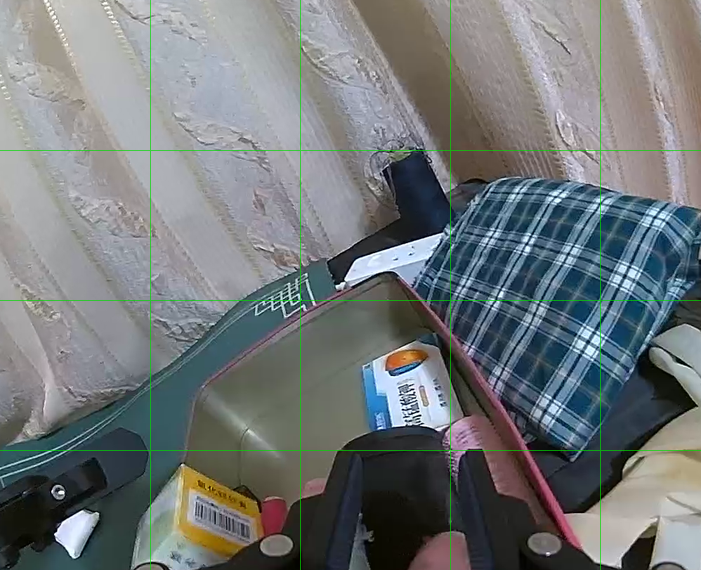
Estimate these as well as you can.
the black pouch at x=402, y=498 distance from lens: 16.1 cm
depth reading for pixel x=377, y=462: 17.6 cm
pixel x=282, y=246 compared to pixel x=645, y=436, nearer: Pixel x=645, y=436
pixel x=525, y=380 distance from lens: 19.9 cm
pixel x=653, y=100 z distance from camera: 45.5 cm
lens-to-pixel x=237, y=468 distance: 28.6 cm
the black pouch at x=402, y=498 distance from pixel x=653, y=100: 60.7 cm
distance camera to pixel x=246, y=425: 32.4 cm
